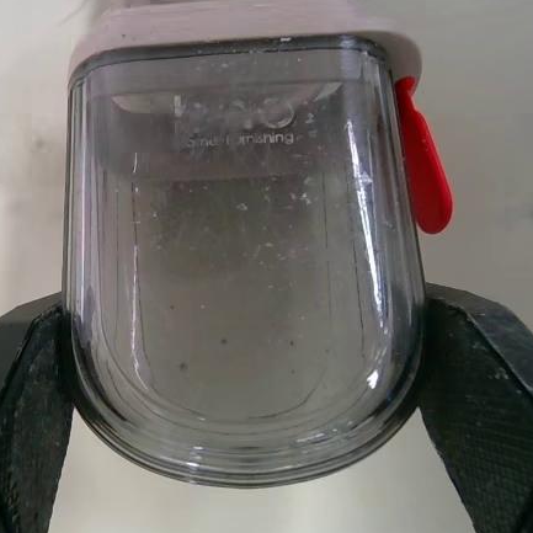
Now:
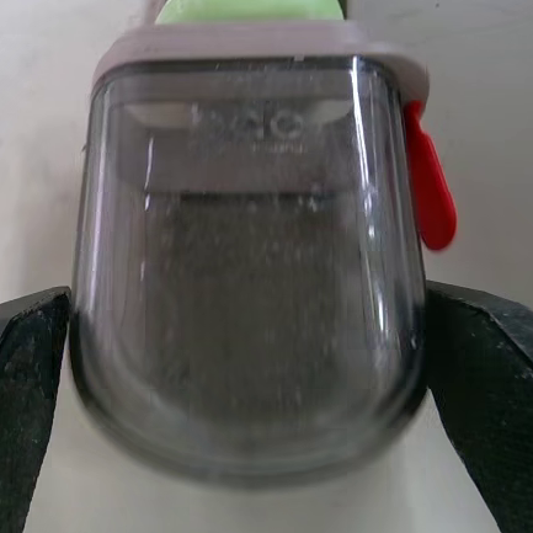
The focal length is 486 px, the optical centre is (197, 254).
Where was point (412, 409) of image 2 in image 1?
on the gripper
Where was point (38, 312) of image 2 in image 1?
on the gripper
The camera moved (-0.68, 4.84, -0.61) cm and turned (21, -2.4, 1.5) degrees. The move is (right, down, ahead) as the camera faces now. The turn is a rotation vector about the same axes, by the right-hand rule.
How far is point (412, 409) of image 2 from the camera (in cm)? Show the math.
In image 1: it moves with the camera, so can't triangulate
Depth by eye ≈ 8.1 cm
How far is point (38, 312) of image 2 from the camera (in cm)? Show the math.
In image 1: it moves with the camera, so can't triangulate
Depth by eye ≈ 8.6 cm
